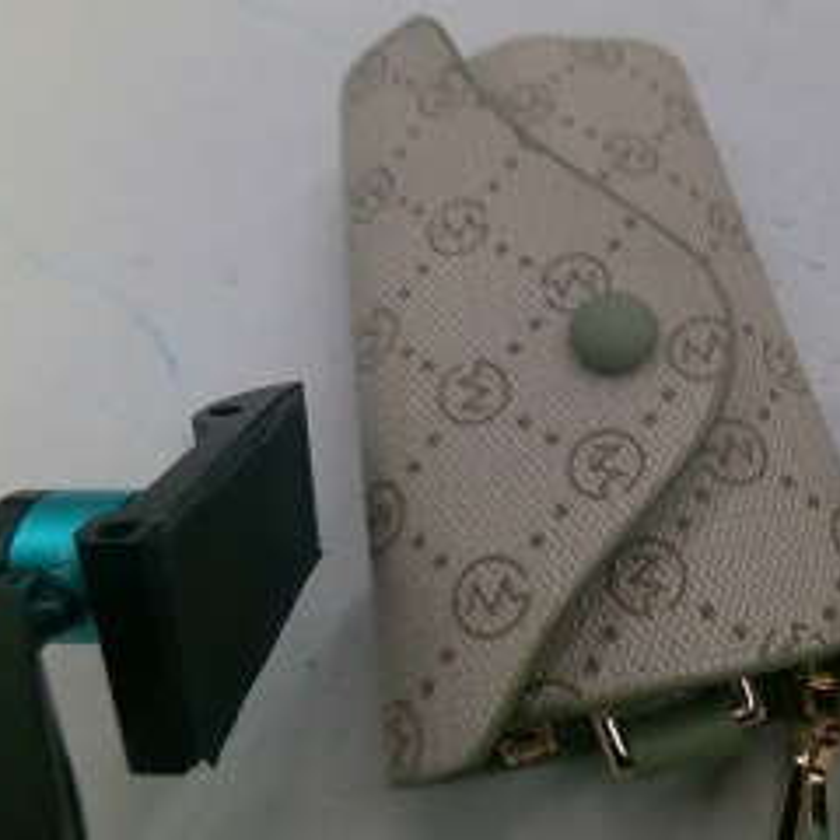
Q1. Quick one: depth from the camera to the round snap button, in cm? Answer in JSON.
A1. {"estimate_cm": 9.2}

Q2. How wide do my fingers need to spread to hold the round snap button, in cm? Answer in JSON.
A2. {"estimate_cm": 1.1}

